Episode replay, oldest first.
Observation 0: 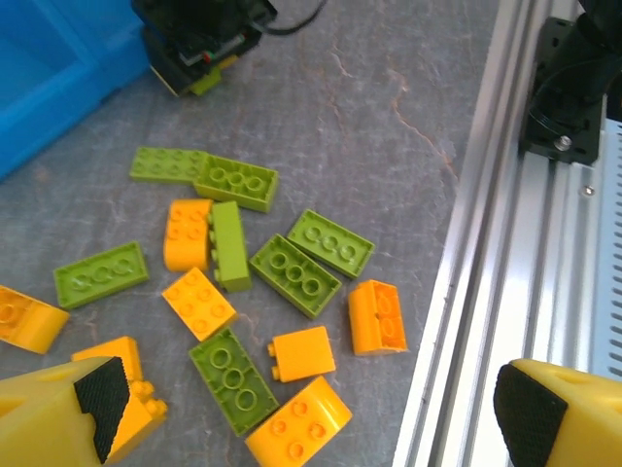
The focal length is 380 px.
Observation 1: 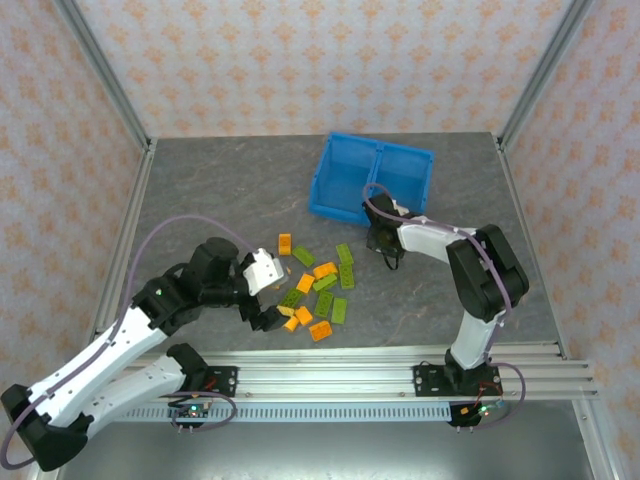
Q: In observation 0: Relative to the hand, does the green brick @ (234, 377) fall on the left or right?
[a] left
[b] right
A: a
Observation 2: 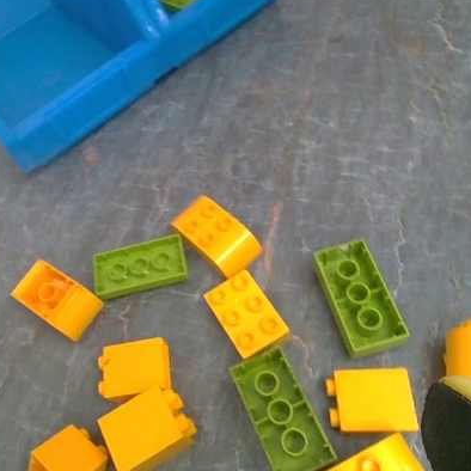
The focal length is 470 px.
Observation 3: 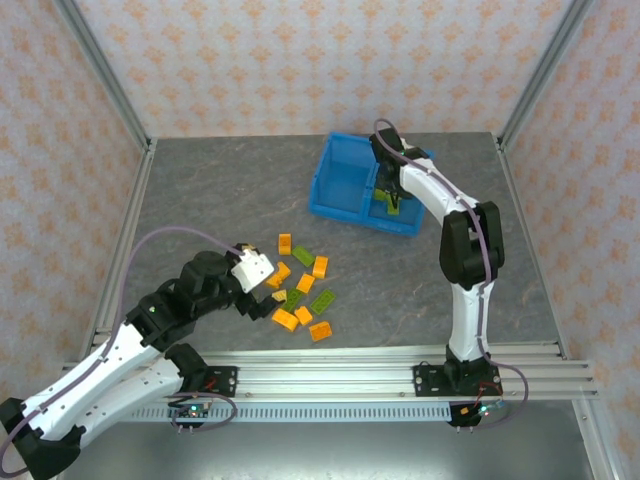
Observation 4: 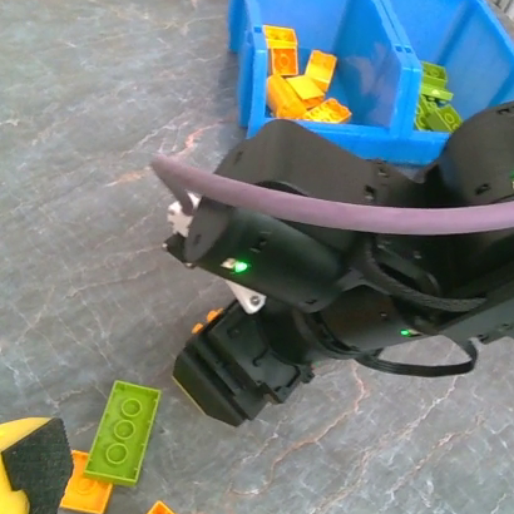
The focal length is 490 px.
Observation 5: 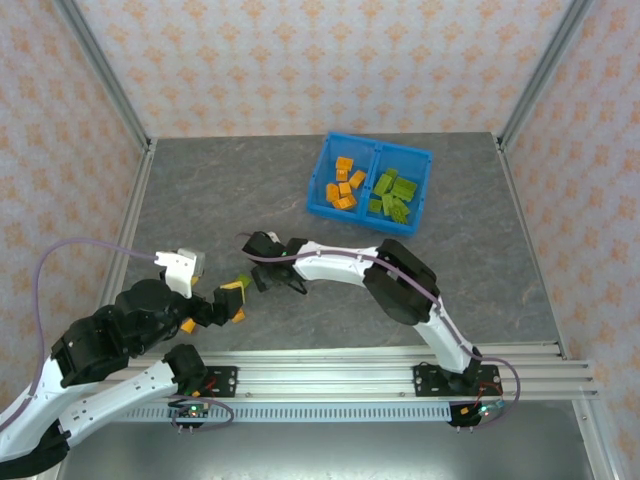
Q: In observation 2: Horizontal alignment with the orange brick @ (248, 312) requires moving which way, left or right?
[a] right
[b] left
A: a
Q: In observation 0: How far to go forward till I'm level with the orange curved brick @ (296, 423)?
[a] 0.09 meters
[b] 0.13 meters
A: a
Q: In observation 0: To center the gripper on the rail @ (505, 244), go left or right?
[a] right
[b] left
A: a
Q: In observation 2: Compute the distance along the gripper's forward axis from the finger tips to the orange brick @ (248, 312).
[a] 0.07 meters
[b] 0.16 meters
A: b
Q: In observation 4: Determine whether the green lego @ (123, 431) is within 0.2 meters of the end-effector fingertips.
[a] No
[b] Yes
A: a
